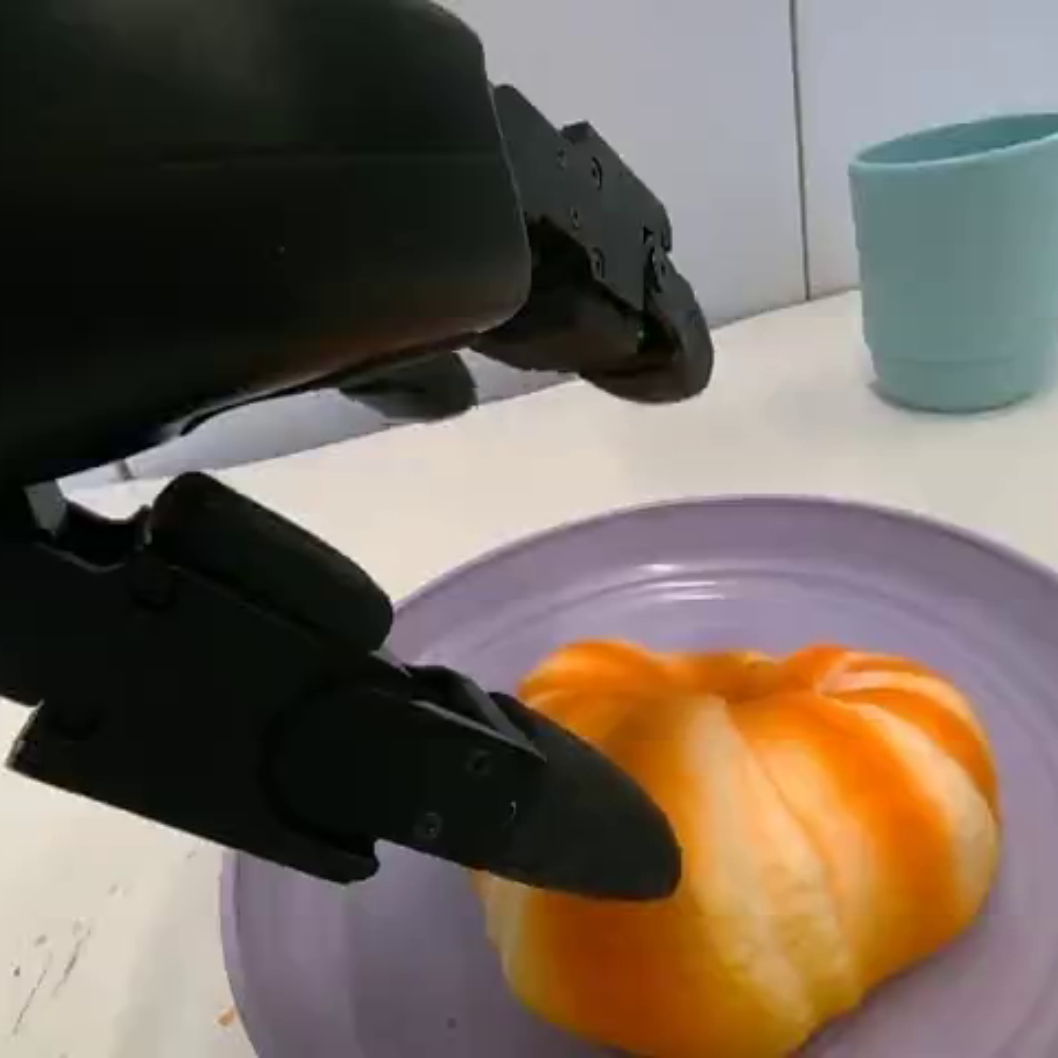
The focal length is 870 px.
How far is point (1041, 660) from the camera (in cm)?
19.9
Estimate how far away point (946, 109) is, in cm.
42.9
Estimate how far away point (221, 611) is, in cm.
8.4
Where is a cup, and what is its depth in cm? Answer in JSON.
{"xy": [964, 208], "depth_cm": 28.9}
